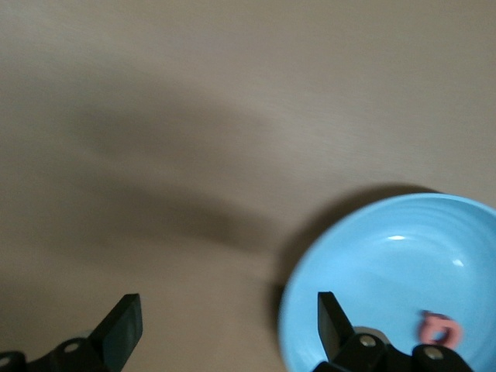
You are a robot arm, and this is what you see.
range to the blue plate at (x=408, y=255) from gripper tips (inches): 5.9
